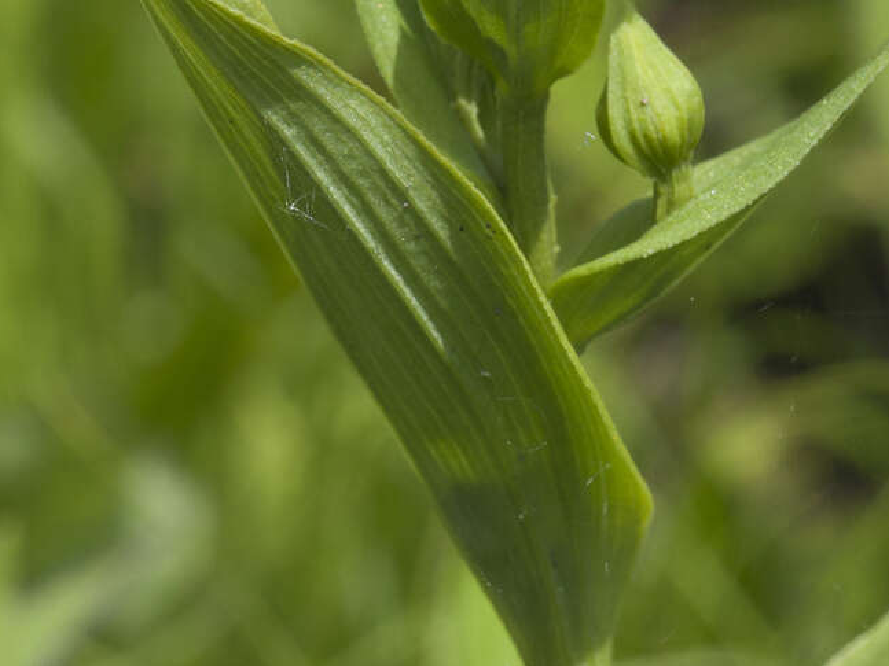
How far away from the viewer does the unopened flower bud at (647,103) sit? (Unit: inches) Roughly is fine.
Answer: 11 inches.
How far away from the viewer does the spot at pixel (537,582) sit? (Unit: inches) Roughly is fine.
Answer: 11 inches.
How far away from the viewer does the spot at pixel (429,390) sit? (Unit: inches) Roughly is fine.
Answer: 11 inches.
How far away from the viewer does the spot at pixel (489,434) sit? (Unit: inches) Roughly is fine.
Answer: 11 inches.
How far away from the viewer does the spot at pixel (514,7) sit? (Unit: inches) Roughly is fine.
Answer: 10 inches.
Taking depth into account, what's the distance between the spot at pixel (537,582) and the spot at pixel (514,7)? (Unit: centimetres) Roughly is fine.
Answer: 4 centimetres.
